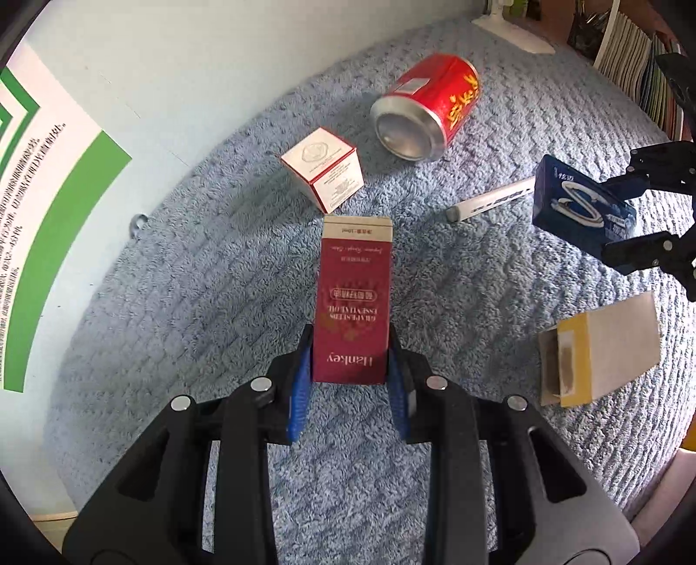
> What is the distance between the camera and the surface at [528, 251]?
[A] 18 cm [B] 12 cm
[A] 18 cm
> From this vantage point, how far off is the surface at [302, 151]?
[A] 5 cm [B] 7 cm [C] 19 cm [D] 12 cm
[C] 19 cm
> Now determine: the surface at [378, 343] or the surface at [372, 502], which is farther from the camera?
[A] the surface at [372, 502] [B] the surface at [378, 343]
[A] the surface at [372, 502]
